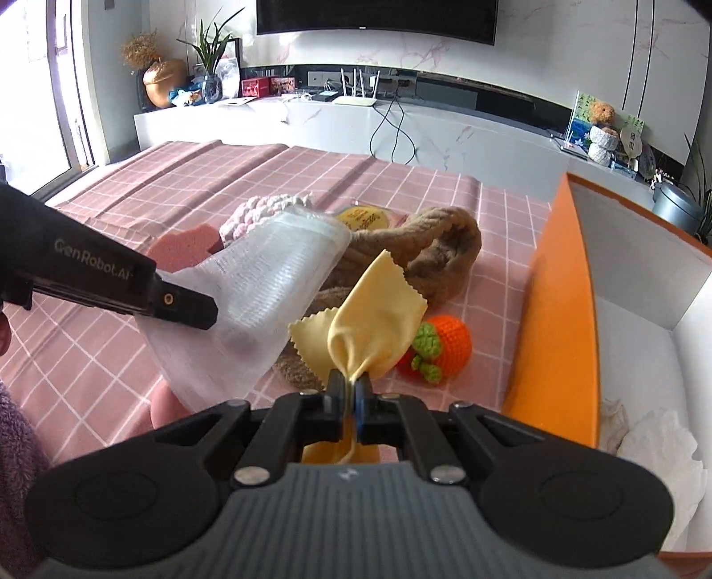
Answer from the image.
1. Depth of the point at (632, 232) from the viewer, in cm?
Around 22.5 cm
2. the depth at the point at (127, 397), in cm?
Around 19.8 cm
3. If I'm looking through this camera, how far away is the point at (470, 394), in cm?
Around 21.3 cm
4. depth of the point at (256, 45)
Use cm.
Around 143.8 cm
5. How distant is the point at (632, 232) from the point at (256, 45), in cm?
Around 201.5 cm
6. Is the point at (196, 69) nearer to the camera than the point at (151, 363), or the other way round?
The point at (151, 363)
7. How far into the scene is the point at (412, 88), counting from the camera, in cm?
Around 137.5 cm
